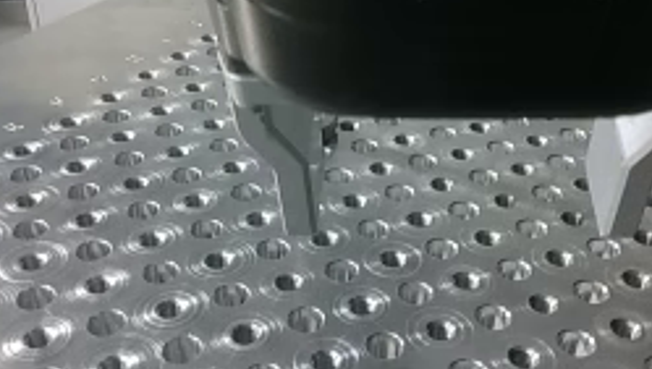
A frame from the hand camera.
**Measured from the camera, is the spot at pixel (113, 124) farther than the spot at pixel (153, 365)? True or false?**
True

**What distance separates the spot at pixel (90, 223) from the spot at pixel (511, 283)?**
About 4.4 in

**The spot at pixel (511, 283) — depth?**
About 7.8 in

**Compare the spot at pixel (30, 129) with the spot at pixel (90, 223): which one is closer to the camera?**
The spot at pixel (90, 223)

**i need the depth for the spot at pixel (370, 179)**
About 9.4 in

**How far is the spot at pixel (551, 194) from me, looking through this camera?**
About 9.2 in

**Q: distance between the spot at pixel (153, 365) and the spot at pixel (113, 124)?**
About 4.4 in

